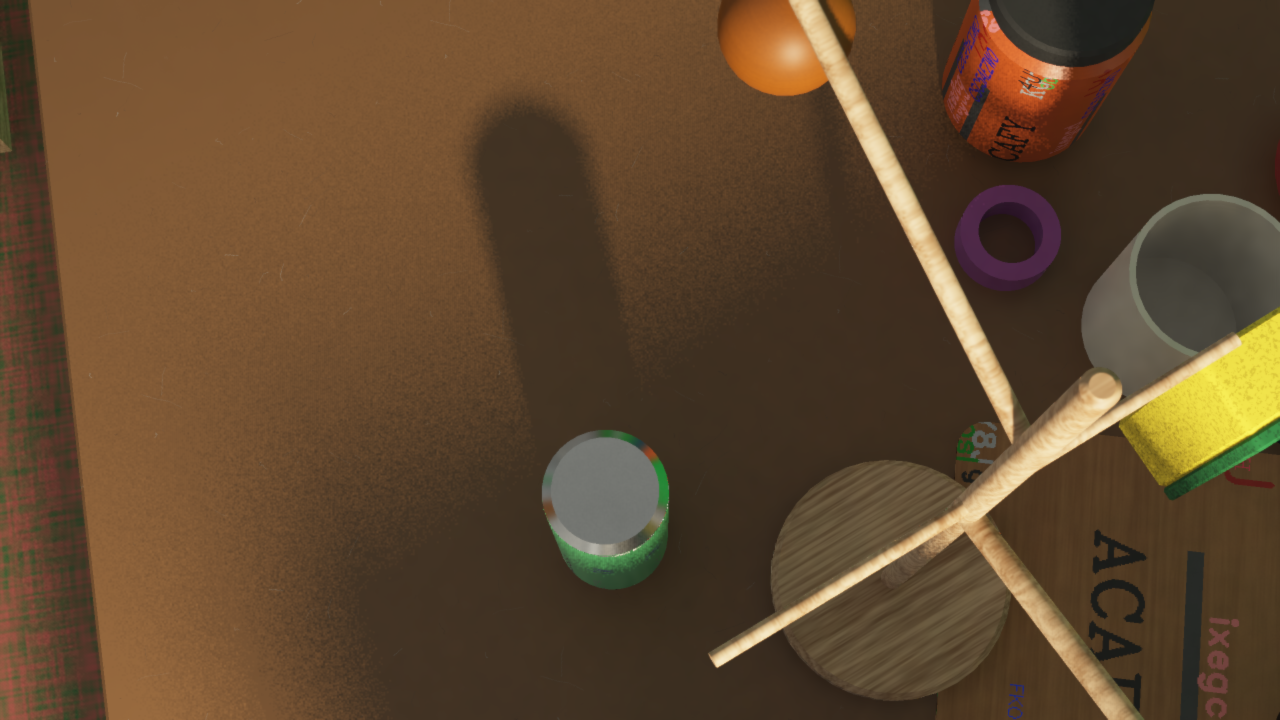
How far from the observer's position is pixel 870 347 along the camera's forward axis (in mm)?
876

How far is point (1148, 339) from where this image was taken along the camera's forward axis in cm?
79.2

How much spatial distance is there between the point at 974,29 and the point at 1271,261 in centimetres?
17.5

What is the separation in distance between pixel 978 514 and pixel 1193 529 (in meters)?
0.29

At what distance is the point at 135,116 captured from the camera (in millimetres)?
910

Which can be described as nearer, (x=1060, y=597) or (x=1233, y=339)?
(x=1233, y=339)

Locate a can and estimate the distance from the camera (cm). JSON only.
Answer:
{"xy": [608, 507], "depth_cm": 72.3}

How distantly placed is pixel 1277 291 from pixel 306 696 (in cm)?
49.6

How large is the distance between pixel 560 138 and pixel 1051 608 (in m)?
0.41

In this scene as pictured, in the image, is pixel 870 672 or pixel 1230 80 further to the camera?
pixel 1230 80

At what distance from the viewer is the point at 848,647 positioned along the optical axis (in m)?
0.82

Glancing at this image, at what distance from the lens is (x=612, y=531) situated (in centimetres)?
72.1

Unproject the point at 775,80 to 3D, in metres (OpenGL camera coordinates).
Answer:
(0.040, 0.082, -0.511)

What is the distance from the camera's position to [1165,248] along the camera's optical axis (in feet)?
2.84

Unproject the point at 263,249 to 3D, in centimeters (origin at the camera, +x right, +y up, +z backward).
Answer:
(-19.2, 5.6, -89.2)

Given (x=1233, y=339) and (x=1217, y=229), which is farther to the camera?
(x=1217, y=229)

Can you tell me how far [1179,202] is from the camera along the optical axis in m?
0.80

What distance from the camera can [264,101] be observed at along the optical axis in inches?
35.86
